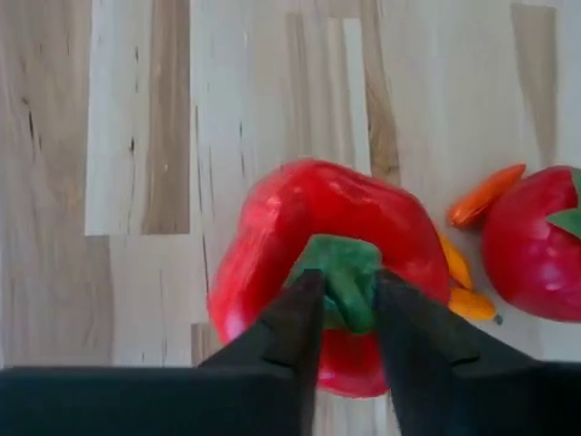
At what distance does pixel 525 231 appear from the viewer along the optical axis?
6.01 inches

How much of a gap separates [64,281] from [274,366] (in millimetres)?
146

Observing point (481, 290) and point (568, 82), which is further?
point (568, 82)

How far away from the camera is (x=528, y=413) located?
3.9 cm

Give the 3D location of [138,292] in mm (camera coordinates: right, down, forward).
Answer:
(-65, 32, 173)

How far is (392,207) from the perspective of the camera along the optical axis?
11.9cm

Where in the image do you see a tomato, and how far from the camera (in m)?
(574,244), 0.140 m

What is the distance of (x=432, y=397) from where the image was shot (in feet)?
0.205

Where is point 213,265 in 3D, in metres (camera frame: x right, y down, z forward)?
(-0.034, 0.022, 0.179)

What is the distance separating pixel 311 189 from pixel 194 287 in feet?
0.283

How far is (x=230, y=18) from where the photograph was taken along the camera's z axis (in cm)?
19.7

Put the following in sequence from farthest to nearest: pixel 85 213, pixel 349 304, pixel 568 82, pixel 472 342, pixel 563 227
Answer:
pixel 568 82 → pixel 85 213 → pixel 563 227 → pixel 349 304 → pixel 472 342

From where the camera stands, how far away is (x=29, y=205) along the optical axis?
17.2 cm

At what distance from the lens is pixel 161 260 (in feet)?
0.579

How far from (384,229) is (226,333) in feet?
0.183

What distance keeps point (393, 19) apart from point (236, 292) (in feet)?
0.576

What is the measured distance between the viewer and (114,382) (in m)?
0.036

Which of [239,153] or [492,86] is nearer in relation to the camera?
[239,153]
